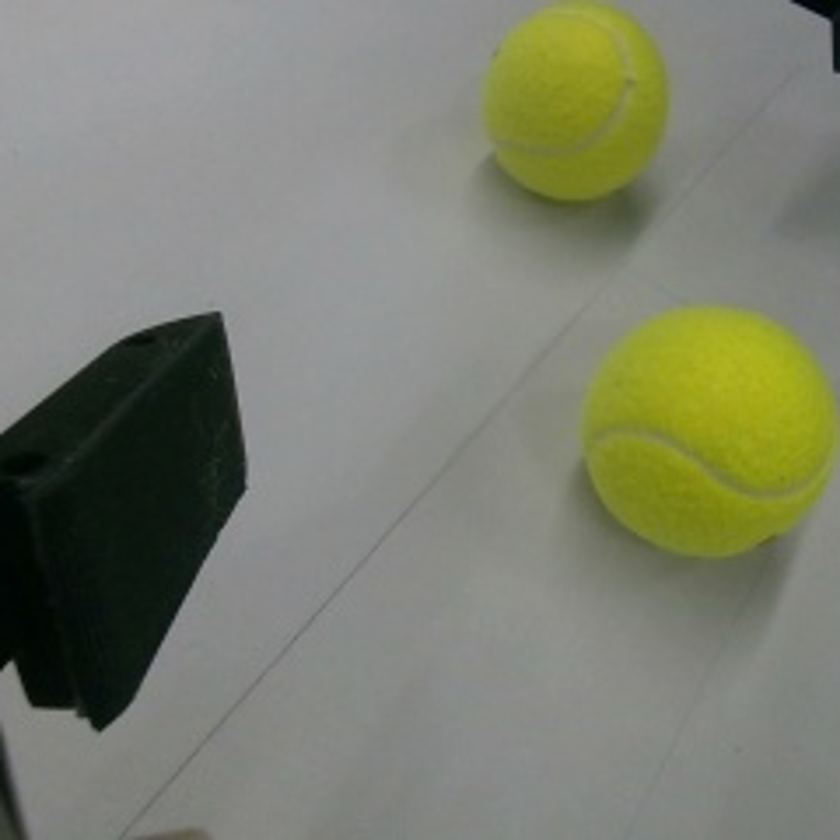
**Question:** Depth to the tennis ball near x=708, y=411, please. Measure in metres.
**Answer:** 0.175 m.

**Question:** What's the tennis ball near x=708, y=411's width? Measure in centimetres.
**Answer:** That'd be about 6.2 cm.

